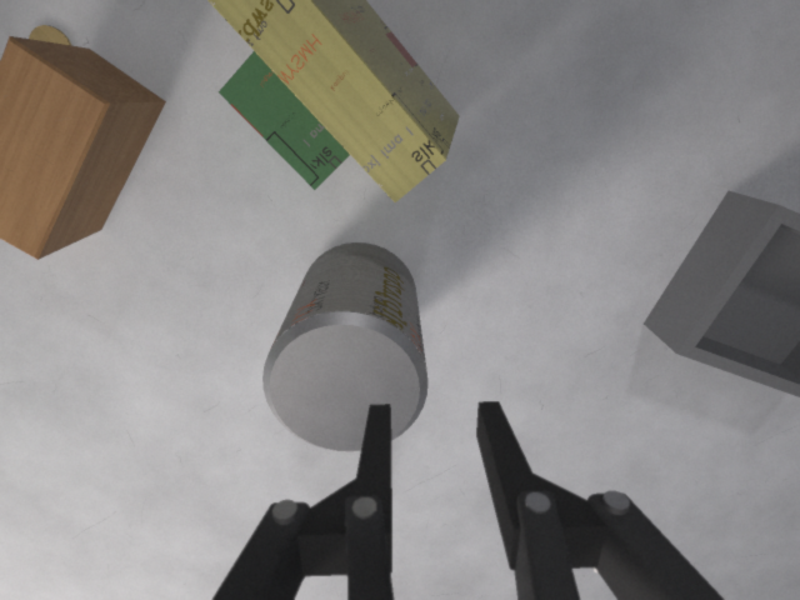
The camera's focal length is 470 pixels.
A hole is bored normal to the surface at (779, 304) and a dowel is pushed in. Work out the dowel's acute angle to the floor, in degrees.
90 degrees.
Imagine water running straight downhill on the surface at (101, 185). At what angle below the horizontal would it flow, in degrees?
90 degrees.
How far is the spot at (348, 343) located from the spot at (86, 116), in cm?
15cm.
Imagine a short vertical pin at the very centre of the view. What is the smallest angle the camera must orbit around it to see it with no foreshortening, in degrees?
67 degrees.
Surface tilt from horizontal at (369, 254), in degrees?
90 degrees.
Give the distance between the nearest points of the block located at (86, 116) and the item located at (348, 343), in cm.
11cm.
